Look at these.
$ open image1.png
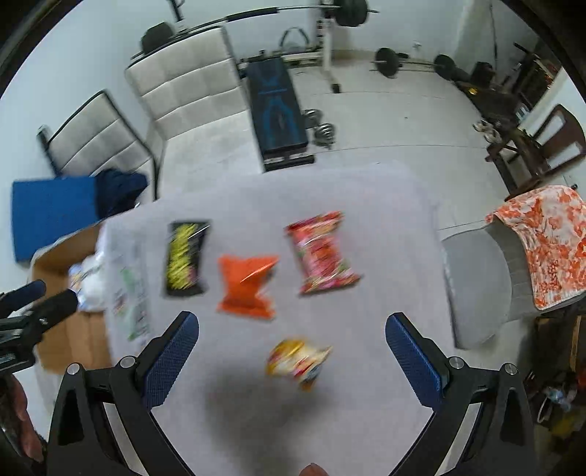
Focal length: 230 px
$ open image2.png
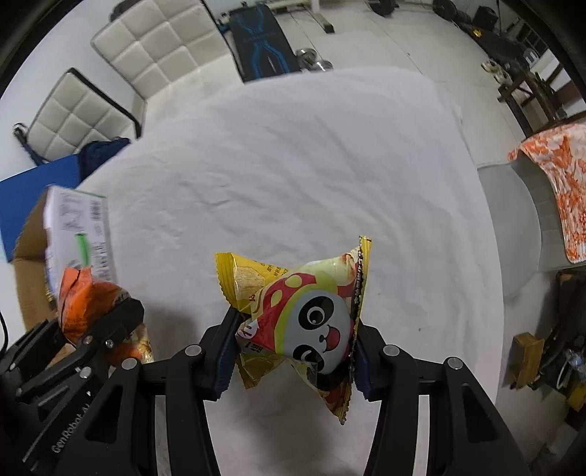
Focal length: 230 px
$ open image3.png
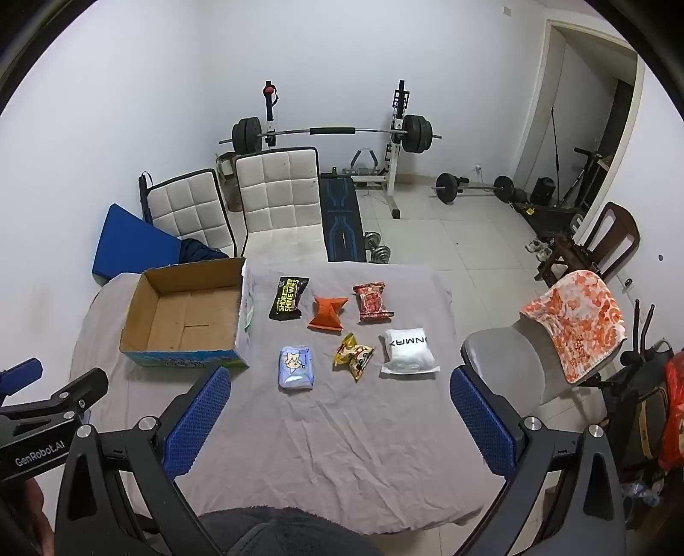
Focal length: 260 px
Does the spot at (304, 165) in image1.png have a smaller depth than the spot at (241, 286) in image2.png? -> No.
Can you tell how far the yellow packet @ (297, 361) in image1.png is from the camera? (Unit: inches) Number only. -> 10.4
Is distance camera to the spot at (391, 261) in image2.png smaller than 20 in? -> Yes.
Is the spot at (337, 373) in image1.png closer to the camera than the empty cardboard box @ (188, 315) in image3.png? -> Yes.
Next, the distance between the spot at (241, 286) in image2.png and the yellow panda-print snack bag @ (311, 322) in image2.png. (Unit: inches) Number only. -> 1.5
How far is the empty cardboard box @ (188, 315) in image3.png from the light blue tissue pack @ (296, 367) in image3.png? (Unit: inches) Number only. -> 14.0
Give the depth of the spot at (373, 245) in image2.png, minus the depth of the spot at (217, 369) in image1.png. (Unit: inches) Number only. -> -3.3
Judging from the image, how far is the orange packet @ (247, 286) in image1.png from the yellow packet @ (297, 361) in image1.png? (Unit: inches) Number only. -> 4.6
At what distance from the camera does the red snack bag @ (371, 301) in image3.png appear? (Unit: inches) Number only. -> 26.2
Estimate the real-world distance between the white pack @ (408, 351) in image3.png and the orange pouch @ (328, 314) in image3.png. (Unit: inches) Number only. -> 8.2
